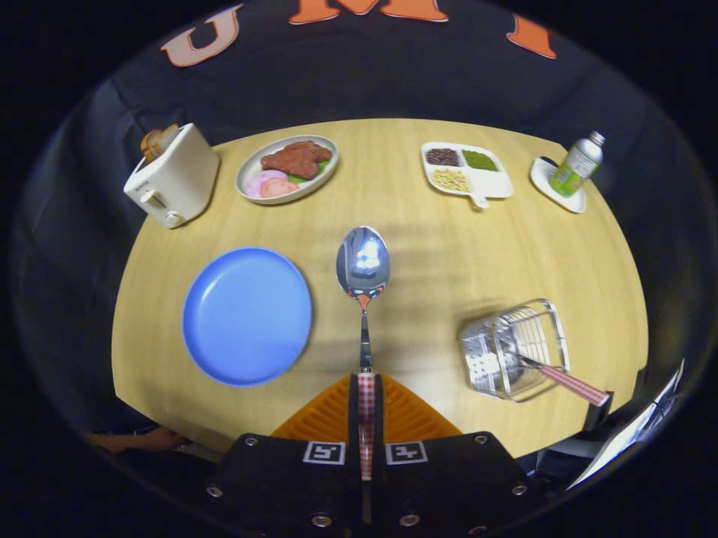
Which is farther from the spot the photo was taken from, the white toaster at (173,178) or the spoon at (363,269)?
The white toaster is the farther one.
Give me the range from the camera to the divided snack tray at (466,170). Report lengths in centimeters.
36.6 cm or so.
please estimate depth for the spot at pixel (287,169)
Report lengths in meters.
Depth: 0.397 m.
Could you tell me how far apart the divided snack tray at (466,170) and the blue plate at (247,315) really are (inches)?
Approximately 17.1 in.
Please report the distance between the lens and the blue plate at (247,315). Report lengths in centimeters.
Roughly 30.1 cm from the viewpoint.
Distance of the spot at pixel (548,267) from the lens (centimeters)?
28.0 cm, roughly.
